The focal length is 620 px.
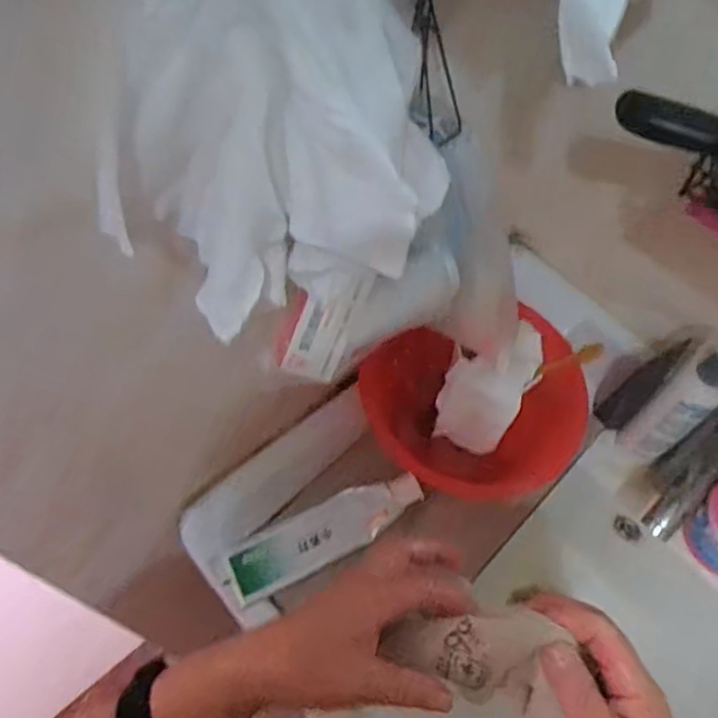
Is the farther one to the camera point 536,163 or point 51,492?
point 536,163

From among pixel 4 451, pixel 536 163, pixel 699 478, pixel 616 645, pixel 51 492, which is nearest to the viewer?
pixel 616 645

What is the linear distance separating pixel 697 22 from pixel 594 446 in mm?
408

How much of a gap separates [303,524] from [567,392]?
0.276 metres

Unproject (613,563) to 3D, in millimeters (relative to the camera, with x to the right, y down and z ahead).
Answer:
(266, 213, 637)

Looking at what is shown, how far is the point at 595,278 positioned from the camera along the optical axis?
24.59 inches

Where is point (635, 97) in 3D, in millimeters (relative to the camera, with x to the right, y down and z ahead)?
(185, -175, 405)

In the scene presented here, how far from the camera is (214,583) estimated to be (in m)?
0.539

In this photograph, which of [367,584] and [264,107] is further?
[367,584]

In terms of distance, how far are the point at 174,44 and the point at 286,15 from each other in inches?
1.94

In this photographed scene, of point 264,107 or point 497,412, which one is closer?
point 264,107

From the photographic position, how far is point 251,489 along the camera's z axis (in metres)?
0.588

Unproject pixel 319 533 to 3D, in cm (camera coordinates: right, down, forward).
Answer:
(-3.5, 15.8, 56.0)

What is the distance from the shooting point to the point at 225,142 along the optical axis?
0.284 meters

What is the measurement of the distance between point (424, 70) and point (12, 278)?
0.258m

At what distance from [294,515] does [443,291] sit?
10.07 inches

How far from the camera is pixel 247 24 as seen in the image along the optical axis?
0.859ft

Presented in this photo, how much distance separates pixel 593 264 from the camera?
2.035 ft

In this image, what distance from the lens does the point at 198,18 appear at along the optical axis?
0.259 m

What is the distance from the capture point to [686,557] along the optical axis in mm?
614

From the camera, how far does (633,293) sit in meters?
0.609

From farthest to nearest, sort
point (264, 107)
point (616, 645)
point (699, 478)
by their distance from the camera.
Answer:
point (699, 478)
point (616, 645)
point (264, 107)

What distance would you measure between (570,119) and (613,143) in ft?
0.147
